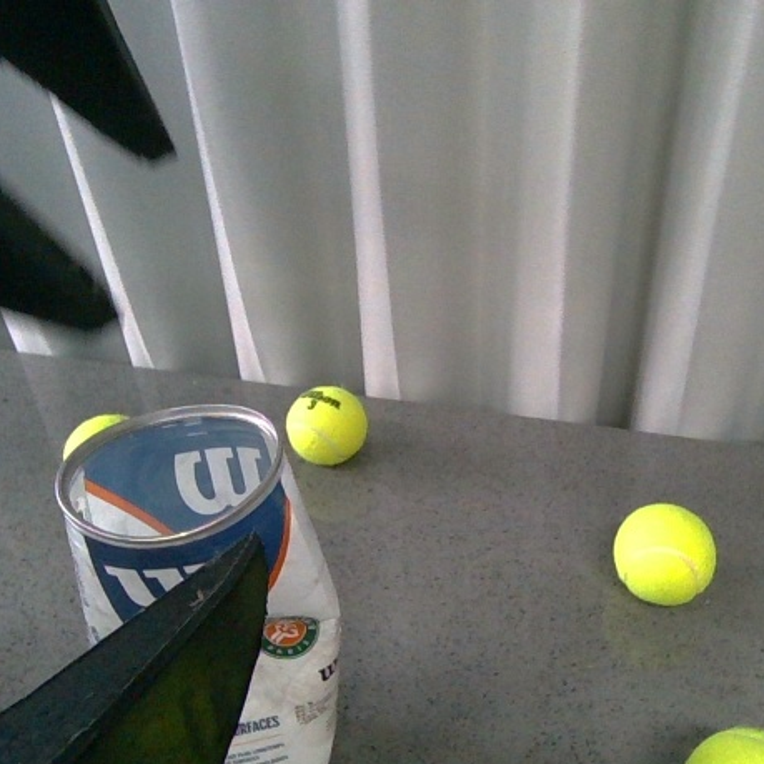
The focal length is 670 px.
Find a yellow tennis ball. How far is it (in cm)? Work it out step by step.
Pixel: (664, 545)
Endpoints: (664, 505), (664, 605)
Size in pixels = 605 - 505 = 100 px
True size: about 6.6 cm
Depth = focal length * true size / size in pixels = 670 * 6.6 / 100 = 44.2 cm
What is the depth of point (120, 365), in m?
0.750
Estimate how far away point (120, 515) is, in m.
0.207
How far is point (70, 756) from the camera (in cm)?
6.1
